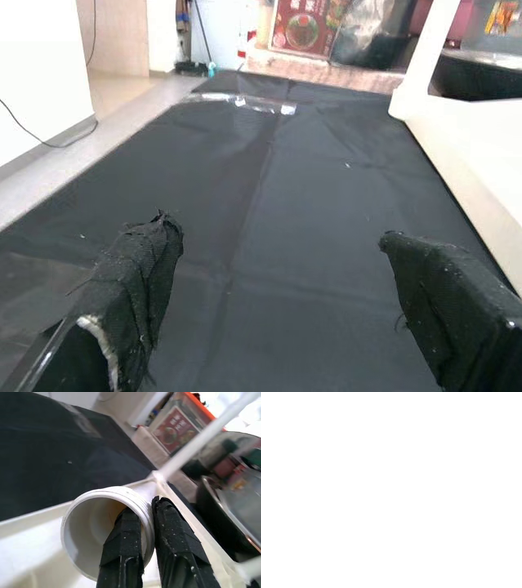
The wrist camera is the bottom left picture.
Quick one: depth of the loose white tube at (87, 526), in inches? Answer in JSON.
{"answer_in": 4.5}
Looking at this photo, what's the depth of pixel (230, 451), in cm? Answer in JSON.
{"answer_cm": 86.9}
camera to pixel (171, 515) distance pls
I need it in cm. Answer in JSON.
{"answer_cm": 7.6}
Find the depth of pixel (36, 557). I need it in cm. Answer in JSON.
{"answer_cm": 15.6}
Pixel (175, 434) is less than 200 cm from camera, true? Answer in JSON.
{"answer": true}
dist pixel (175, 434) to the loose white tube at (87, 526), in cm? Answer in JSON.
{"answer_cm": 101.3}
